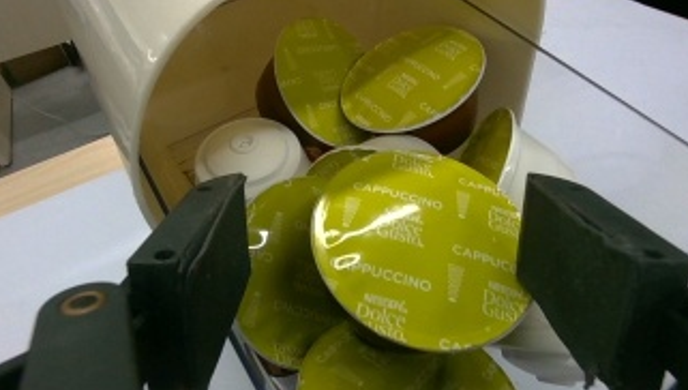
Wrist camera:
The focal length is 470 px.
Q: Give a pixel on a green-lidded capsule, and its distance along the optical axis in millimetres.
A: (x=416, y=253), 88 millimetres
